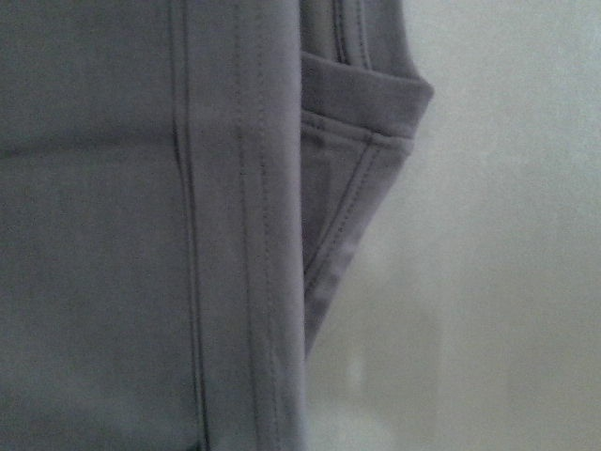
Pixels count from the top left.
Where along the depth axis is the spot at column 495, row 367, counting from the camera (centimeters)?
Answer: 16.1 centimeters.
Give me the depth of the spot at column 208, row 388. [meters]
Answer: 0.138 meters.
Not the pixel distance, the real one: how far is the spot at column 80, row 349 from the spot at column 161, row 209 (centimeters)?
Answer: 4.9 centimeters.
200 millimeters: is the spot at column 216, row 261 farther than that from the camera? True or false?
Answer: False.
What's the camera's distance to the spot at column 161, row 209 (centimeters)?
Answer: 13.3 centimeters.
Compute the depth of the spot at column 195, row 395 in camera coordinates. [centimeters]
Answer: 13.9 centimeters.
